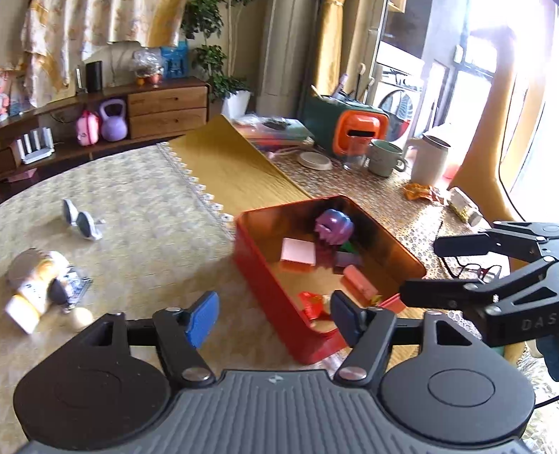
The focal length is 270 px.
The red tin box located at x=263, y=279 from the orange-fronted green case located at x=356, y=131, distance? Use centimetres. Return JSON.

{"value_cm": 50.2}

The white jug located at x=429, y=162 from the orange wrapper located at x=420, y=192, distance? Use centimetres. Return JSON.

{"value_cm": 8.7}

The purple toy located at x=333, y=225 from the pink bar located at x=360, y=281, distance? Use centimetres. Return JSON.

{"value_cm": 8.2}

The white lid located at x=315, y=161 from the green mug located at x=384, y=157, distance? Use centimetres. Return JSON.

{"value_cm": 17.0}

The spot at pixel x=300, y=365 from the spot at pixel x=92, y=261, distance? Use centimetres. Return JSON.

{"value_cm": 29.7}

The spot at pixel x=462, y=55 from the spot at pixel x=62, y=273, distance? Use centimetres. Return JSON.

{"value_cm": 325.9}

